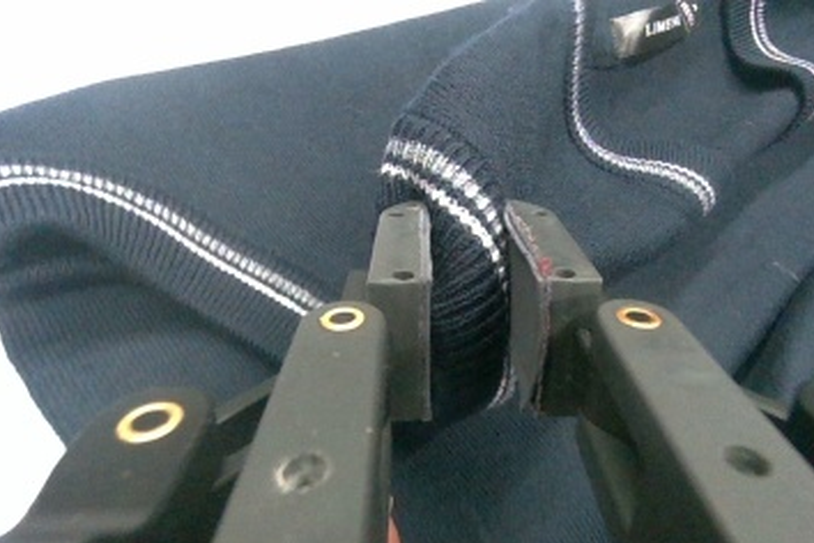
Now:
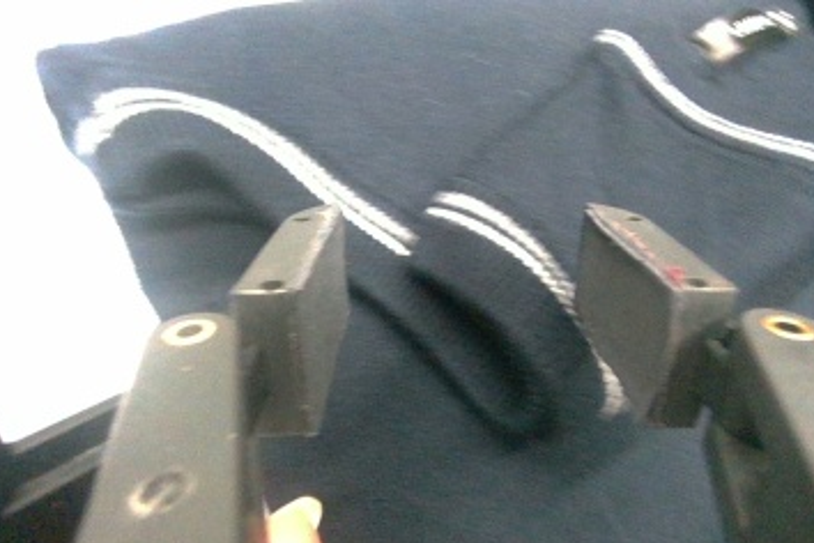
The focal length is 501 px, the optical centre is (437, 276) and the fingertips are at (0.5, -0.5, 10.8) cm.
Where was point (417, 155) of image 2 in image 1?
[297, 206]
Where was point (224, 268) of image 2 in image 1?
[99, 329]
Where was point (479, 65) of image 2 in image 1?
[360, 116]
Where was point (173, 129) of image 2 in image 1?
[38, 202]
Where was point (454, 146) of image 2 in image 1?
[336, 194]
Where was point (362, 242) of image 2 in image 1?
[241, 293]
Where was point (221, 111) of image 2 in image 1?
[91, 181]
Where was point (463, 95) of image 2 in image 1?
[343, 145]
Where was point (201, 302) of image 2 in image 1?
[76, 365]
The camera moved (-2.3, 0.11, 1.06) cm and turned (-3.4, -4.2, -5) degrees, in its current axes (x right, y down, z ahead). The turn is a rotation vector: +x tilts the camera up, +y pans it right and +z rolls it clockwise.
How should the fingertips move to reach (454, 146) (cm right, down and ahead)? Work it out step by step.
Match in image 1: (336, 194)
Lens distortion: small
Without the rotation = (336, 194) rotated by (3.4, 4.2, 5) degrees = (382, 157)
Parallax in x = 382 - 454 = -72 px
Pixels from centre = 382 - 437 = -55 px
Depth = (focal length * move right - pixels from centre * move ahead) / parallax = (501 * (-2.3) - (-55) * 1.06) / (-72) = (-1152.3 - (-58.3)) / (-72) = -1094 / (-72) = 15.2 cm
Right of the camera = (x - centre x) * depth / focal length = (454 - 437) * 15.2 / 501 = 0.5 cm
Down from the camera = (y - centre y) * depth / focal length = (146 - 276) * 15.2 / 501 = -3.9 cm
From the fingertips = (right, down, depth) - fingertips = (0.5, -3.9, 15.2) - (0.5, -0.5, 10.8) = (0.0, -3.4, 4.4) cm
Between the fingers? no
